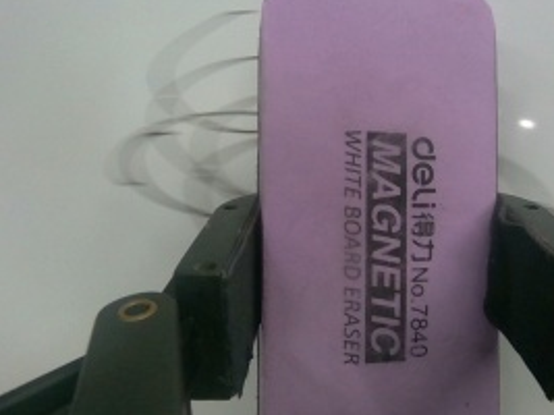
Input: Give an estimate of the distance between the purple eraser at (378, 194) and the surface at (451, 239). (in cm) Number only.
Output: 1.8
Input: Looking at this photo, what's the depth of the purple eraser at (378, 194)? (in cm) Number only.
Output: 8.7
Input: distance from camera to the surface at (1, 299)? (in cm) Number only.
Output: 19.5
